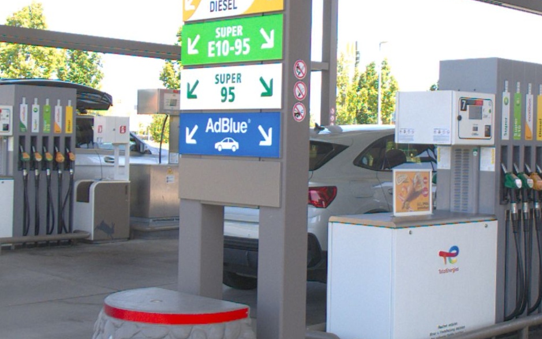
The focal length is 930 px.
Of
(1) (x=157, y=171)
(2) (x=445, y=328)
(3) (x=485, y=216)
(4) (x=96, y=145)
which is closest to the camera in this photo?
(2) (x=445, y=328)

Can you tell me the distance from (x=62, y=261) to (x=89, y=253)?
894 mm

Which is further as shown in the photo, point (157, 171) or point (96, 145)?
point (96, 145)

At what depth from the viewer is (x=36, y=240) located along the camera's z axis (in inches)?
465

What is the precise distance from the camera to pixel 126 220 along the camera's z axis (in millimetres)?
12980

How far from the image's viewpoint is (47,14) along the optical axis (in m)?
28.4

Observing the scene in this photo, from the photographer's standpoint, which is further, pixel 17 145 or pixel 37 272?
pixel 17 145

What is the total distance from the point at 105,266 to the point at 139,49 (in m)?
3.49

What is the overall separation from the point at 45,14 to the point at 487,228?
24.0 meters

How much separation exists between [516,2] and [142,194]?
7105 millimetres

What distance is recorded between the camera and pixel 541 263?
710cm

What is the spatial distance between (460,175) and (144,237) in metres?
7.21

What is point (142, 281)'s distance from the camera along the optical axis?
9.64 metres

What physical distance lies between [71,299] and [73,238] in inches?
155

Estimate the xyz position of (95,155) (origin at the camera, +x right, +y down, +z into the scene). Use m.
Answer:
(-2.70, -0.20, 14.43)

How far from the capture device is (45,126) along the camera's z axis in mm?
12003

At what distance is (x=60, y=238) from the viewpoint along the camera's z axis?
39.7 feet

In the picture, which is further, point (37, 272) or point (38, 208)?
point (38, 208)

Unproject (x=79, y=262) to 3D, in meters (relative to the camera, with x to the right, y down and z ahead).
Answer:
(-2.20, 1.02, 10.85)

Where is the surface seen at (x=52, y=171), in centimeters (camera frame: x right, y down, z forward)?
(-278, 2, 1198)

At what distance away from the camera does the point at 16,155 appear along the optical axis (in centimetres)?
1174

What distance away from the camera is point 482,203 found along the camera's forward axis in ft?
22.5

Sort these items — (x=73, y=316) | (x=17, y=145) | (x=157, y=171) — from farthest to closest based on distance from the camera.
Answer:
(x=157, y=171) > (x=17, y=145) > (x=73, y=316)
